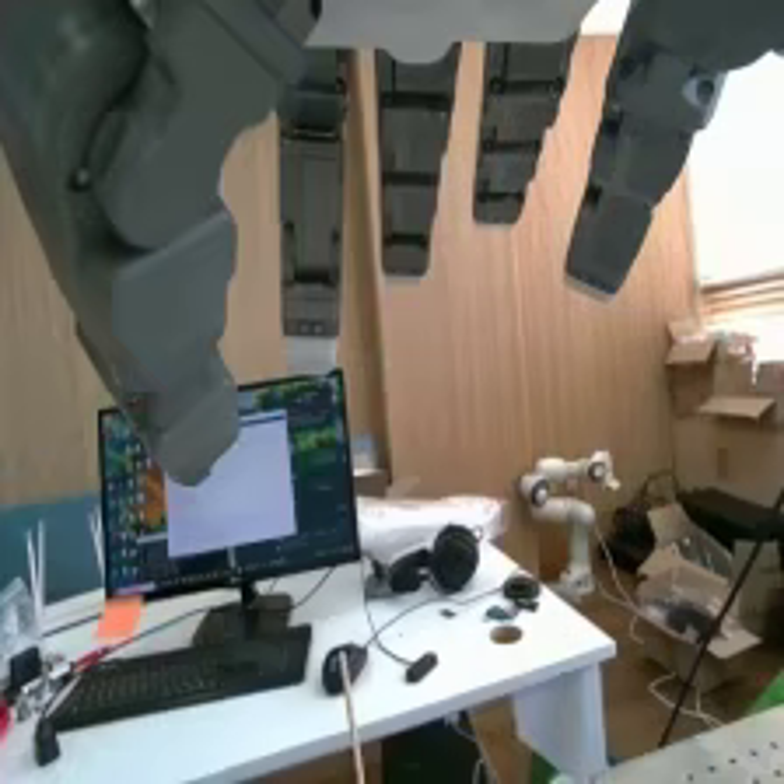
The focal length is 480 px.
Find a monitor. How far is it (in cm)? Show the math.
Pixel: (278, 502)
Opposite edges: (102, 504), (352, 471)
Size in the image = sqrt((352 - 102)**2 + (504 - 471)**2) = 252 px
Actual size ~ 54.4 cm
Depth = focal length * actual size / size in the image = 480 * 54.4 / 252 = 103.6 cm
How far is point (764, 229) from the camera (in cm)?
273.8
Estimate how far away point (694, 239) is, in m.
3.223
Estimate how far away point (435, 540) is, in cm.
108.3
